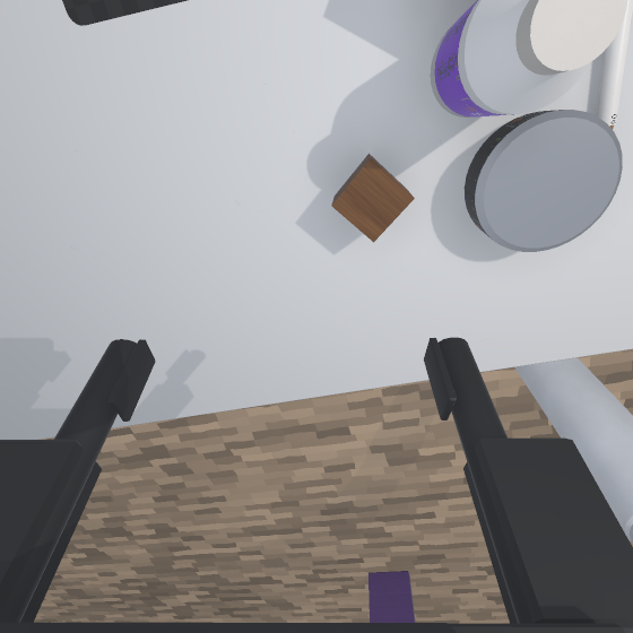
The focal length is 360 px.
**Question:** Relative to my gripper, is the bottle near x=520, y=53 on the left or the right?
A: left
B: right
**Answer:** B

**Question:** Advance the TCP 300 mm along its approach direction: would it remain short of the pen near x=614, y=71?
A: No
B: Yes
**Answer:** A

**Question:** How far is it from the fingertips to the surface at x=145, y=5?
A: 176 mm
B: 258 mm
**Answer:** B

**Question:** How far do I need to slide sideways to line up with the cube near x=372, y=198?
A: left by 45 mm
B: right by 45 mm
**Answer:** B

**Question:** How much more forward travel do the fingers need to be level with the can near x=543, y=179?
A: 73 mm
B: 145 mm
C: 37 mm
D: 18 mm
**Answer:** B

**Question:** what's the forward distance to the cube near x=372, y=198 from the fingertips along the gripper's pointing direction
A: 278 mm
B: 148 mm
**Answer:** B

**Question:** Could you work out how far sideways the hand must move to line up with the can near x=543, y=179?
A: left by 148 mm
B: right by 148 mm
**Answer:** B

